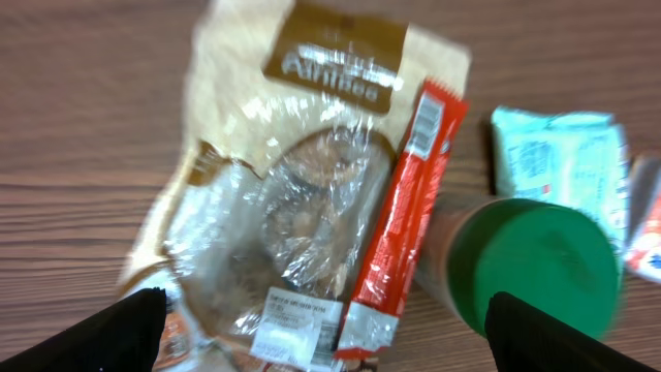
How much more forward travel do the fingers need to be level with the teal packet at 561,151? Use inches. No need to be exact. It's 5 in.
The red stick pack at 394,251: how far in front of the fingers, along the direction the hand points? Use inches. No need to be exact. About 3 in.
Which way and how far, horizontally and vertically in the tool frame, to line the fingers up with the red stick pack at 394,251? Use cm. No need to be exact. The alignment correction needed for the red stick pack at 394,251 in the tool frame is 3 cm right and 3 cm down.
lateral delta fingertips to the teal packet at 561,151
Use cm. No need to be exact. Roughly 14 cm right for the teal packet at 561,151.
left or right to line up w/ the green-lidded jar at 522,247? Right, no doubt.
